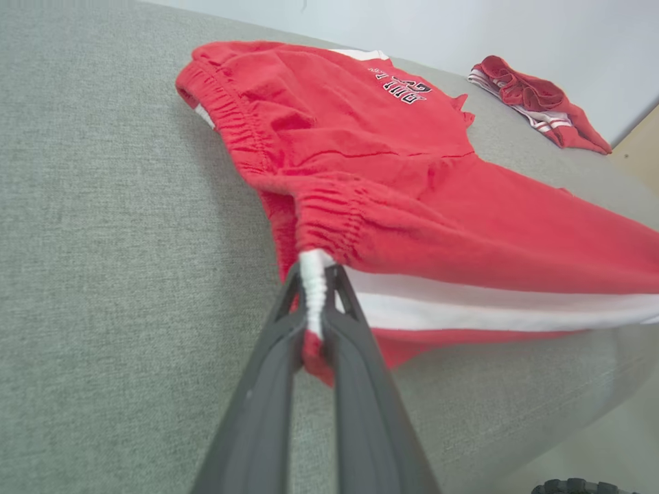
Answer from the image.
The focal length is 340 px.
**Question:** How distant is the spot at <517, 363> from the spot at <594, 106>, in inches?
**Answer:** That's roughly 48.1 inches.

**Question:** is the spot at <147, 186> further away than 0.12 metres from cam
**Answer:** yes

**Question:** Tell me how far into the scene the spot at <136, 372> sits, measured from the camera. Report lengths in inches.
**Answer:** About 4.8 inches.

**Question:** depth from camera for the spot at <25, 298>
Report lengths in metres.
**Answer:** Looks like 0.120 metres.

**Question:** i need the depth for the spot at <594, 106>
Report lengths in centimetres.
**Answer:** 105.9 centimetres, roughly.

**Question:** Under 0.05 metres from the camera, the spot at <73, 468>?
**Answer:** no

